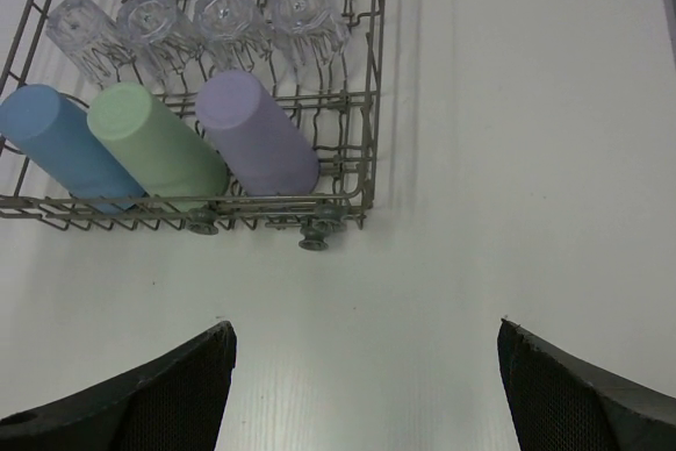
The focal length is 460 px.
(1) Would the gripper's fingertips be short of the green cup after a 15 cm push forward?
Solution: yes
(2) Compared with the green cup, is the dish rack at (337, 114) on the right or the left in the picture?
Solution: right
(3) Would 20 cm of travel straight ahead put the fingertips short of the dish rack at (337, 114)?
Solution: yes
